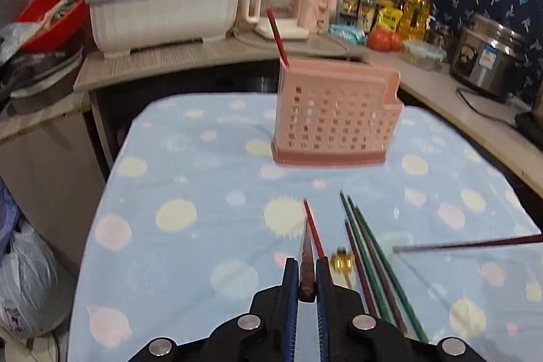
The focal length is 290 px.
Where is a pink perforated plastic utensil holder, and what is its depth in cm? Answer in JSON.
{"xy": [338, 110], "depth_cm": 38.5}
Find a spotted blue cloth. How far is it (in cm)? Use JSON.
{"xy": [199, 219], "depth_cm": 32.9}
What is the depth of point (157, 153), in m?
0.405
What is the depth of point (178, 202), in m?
0.342
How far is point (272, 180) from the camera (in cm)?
40.0
